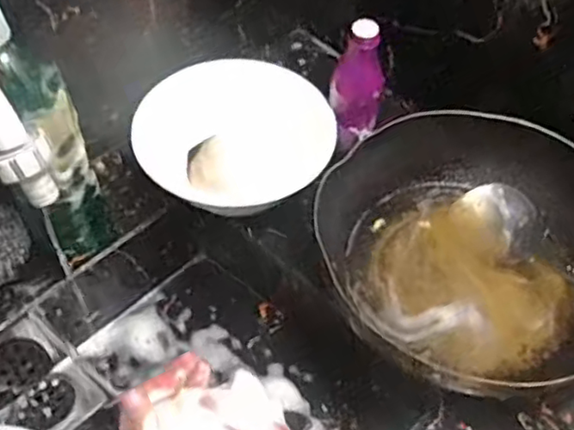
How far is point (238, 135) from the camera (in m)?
0.653
